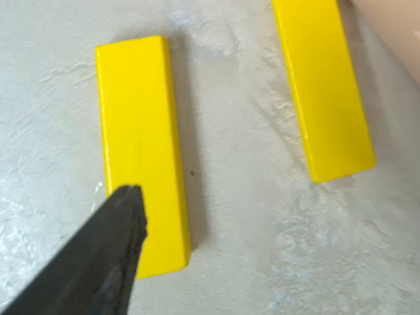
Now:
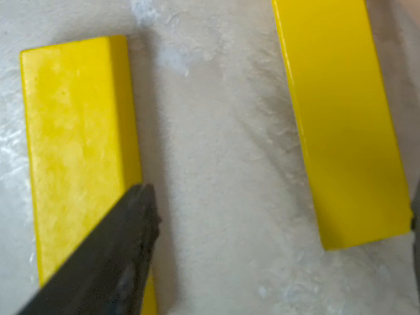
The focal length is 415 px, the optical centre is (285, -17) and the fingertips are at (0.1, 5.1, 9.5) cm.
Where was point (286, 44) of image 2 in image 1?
[284, 40]
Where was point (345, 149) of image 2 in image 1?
[326, 112]
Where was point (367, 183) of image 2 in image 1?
[341, 135]
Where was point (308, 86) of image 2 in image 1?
[300, 69]
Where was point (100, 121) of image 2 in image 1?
[154, 97]
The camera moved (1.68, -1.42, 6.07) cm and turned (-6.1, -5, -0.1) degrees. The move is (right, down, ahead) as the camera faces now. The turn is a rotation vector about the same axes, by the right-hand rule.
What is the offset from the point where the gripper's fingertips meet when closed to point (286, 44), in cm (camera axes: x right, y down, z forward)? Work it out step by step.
Match in image 1: (284, 40)
Lens distortion: small
Without the rotation = (284, 40) rotated by (6.1, 5, 0.1) degrees = (320, -4)
Shift in y = -4 - 44 = -48 px
Pixels from centre = -4 - (-17) = 13 px
Depth = (focal length × move down - pixels from centre × move ahead) / shift = (415 × (-1.42) - 13 × 6.07) / (-48) = (-589.3 - 78.91) / (-48) = -668.21 / (-48) = 13.9 cm
Right of the camera = (x - centre x) × depth / focal length = (286 - 285) × 13.9 / 415 = 0.0 cm
Down from the camera = (y - centre y) × depth / focal length = (44 - (-17)) × 13.9 / 415 = 2.0 cm
Offset = (right, down, depth) - fingertips = (0.0, 2.0, 13.9) - (0.1, 5.1, 9.5) = (-0.1, -3.1, 4.4) cm
Between the fingers? no
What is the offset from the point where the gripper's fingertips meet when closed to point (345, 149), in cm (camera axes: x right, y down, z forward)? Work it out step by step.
Match in image 1: (326, 112)
Lens distortion: small
Without the rotation = (326, 112) rotated by (6.1, 5, 0.1) degrees = (361, 66)
Shift in y = 66 - 149 = -83 px
Pixels from centre = 66 - (-17) = 83 px
Depth = (focal length × move down - pixels from centre × move ahead) / shift = (415 × (-1.42) - 83 × 6.07) / (-83) = (-589.3 - 503.81) / (-83) = -1093.11 / (-83) = 13.2 cm
Right of the camera ≈ 1.9 cm
Down from the camera ≈ 4.9 cm
Offset = (right, down, depth) - fingertips = (1.9, 4.9, 13.2) - (0.1, 5.1, 9.5) = (1.8, -0.2, 3.7) cm
Between the fingers? no
